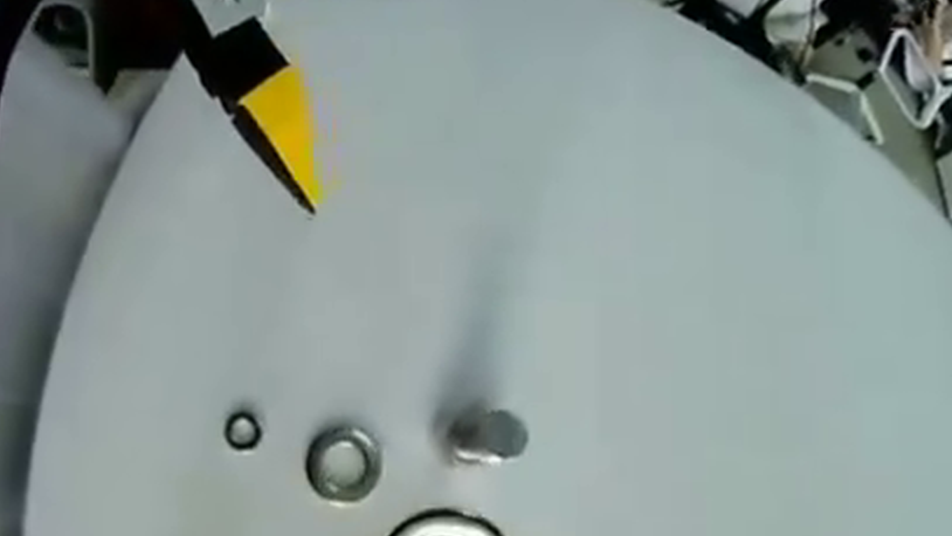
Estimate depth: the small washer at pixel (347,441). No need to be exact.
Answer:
0.22 metres.
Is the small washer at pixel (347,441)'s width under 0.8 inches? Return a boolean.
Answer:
False
